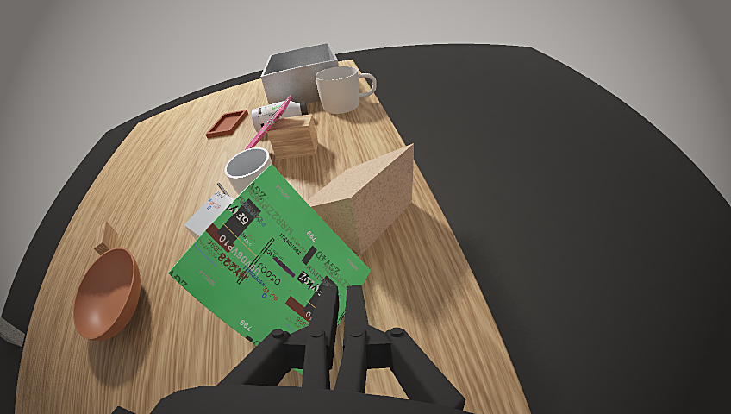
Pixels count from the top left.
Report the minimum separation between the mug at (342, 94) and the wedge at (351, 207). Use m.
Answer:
0.209m.
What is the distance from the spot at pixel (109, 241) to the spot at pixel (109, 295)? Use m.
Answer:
0.117m.
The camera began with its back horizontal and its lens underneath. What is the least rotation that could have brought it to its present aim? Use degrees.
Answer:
43°.
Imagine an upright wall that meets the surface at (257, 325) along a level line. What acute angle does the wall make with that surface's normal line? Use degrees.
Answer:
52°.
